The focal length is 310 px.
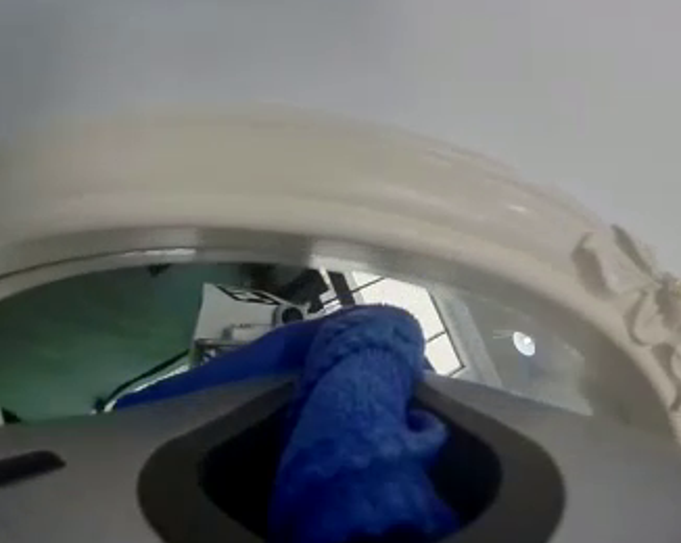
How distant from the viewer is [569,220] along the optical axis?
110 mm

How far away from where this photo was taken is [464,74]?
0.174 metres

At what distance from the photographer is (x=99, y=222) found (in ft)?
0.293

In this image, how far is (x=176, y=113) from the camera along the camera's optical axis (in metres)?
0.093

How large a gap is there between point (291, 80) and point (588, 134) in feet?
0.725

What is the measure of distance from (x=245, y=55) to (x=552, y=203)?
0.579 ft

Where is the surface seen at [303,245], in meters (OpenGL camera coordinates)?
(-0.012, 0.009, -0.106)

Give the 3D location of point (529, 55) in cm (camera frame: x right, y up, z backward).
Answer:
(15.2, 16.7, -19.0)

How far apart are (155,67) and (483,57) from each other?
0.711ft

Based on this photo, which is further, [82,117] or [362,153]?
[82,117]

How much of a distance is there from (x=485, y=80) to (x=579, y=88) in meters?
0.106

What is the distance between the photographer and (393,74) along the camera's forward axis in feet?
0.539

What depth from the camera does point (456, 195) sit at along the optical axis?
4.12 inches

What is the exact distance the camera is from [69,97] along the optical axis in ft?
0.429

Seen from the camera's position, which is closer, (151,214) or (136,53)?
(151,214)

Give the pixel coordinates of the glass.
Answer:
[80,339]

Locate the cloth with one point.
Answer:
(351,445)

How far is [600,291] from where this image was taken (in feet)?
0.356
